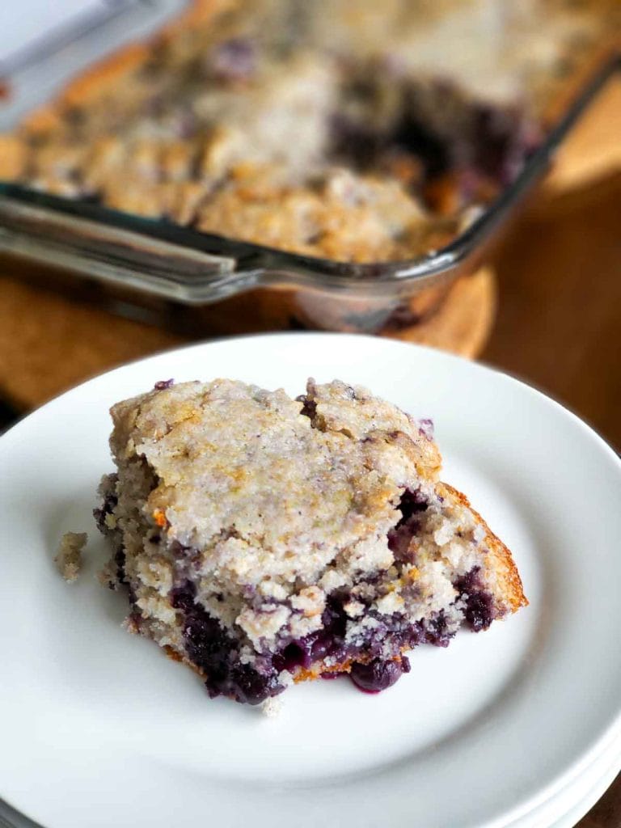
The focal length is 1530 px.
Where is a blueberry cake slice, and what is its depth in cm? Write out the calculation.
Pixel: (290, 535)
Endpoints: (102, 482), (525, 601)
Apparent span = √((525 − 102)² + (601 − 482)²) = 439 px
Physical span ≈ 8.8 cm
Distance = focal length × physical span / apparent span = 1530 × 8.8 / 439 = 30.7 cm
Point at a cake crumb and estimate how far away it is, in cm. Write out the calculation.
Pixel: (70, 555)
Endpoints: (66, 580), (75, 531)
Apparent span = √((75 − 66)² + (580 − 531)²) = 50 px
Physical span ≈ 1.1 cm
Distance = focal length × physical span / apparent span = 1530 × 1.1 / 50 = 33.7 cm
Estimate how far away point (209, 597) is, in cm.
29.9
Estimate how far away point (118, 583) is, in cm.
32.1
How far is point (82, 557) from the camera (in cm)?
32.8
